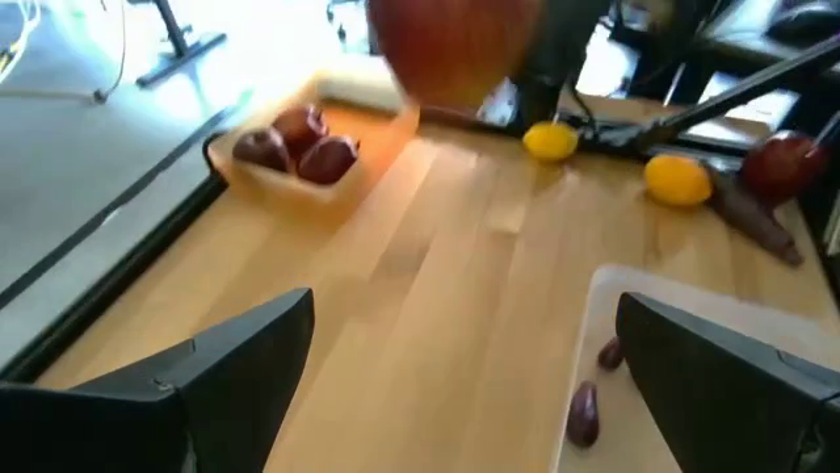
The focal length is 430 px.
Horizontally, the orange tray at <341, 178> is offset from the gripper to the left.
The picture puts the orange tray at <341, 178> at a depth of 469mm.
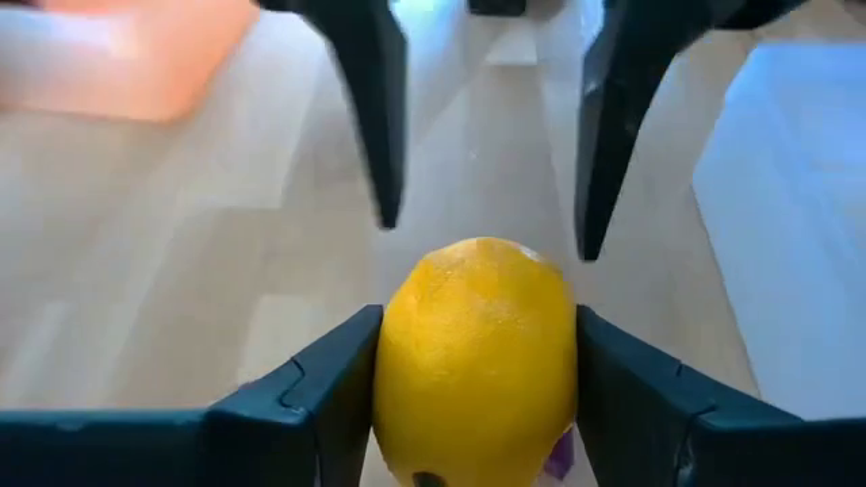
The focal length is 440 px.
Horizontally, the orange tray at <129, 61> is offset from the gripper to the left.
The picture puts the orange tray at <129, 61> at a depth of 221mm.
